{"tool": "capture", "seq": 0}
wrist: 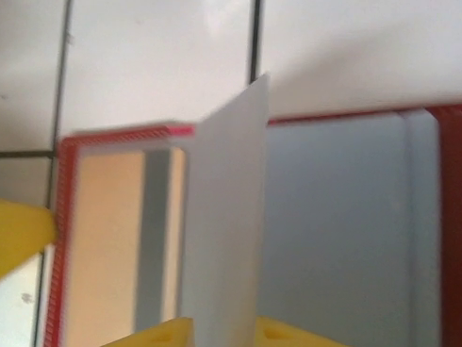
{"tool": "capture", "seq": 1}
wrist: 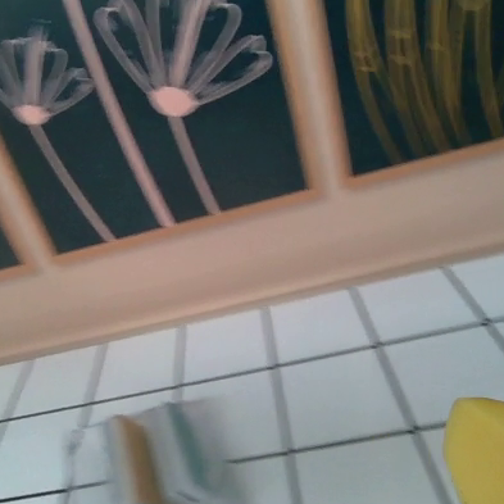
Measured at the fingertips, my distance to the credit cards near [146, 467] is 31.1 cm.
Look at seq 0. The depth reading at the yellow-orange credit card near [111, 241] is 14.6 cm.
